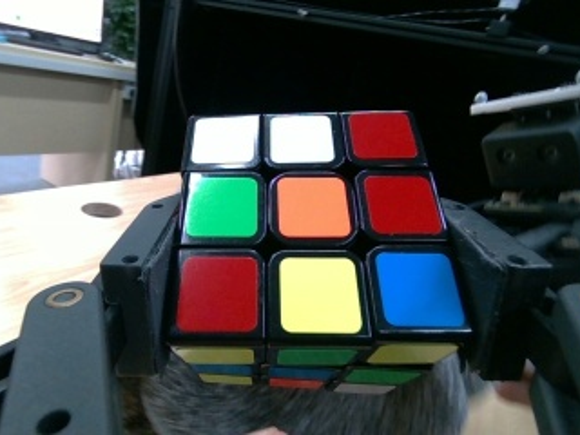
Prompt: Depth to point (319, 183), please.
Response: 3.8in

Prompt: Measure how far point (319, 183) and point (269, 345) are from each other.
Response: 1.6in

Prompt: does point (512, 38) sit closer to the lens than point (89, 178) does
Yes or no?
Response: yes

